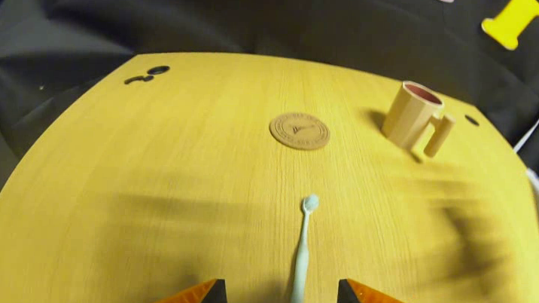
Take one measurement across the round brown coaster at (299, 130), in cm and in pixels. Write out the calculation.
Real size ≈ 8.9 cm
Edge pixels: (270, 131), (329, 131)
Apparent size = 329 − 270 = 59 px
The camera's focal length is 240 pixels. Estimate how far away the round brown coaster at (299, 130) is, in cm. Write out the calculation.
Depth = focal length × real size / apparent size = 240 × 8.9 / 59 = 36.2 cm
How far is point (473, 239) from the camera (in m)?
0.248
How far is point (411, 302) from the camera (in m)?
0.185
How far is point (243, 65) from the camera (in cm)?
49.0
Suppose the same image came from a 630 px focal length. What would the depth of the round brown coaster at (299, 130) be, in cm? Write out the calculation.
Depth = focal length × real size / apparent size = 630 × 8.9 / 59 = 95.0 cm
